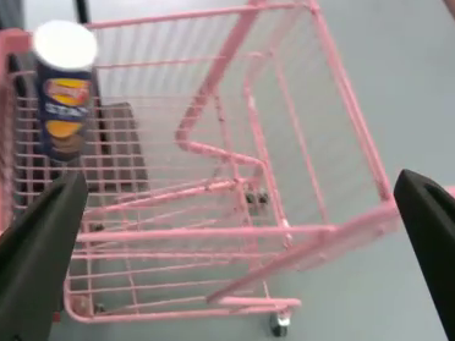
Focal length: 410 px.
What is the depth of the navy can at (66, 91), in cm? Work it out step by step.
Physical span: about 6.1 cm
Opposite edges: (37, 91), (91, 91)
Apparent span = 91 - 37 = 54 px
Distance from the camera = focal length * physical span / apparent span = 410 * 6.1 / 54 = 46.3 cm
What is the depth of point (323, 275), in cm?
129.4
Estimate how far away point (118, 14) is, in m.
1.55
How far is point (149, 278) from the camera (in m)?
1.15
